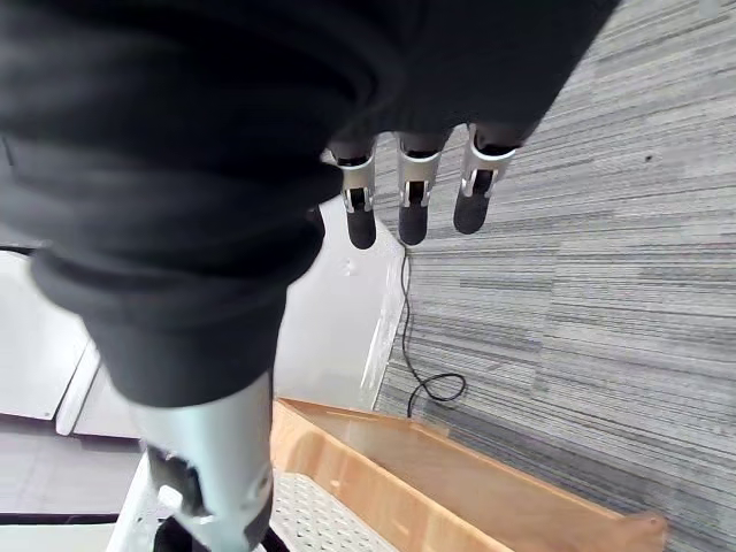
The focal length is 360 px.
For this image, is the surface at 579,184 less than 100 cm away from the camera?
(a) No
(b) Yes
(b) Yes
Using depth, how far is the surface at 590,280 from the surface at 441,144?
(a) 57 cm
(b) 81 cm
(a) 57 cm
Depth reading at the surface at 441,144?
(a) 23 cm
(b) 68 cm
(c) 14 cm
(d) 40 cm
(c) 14 cm
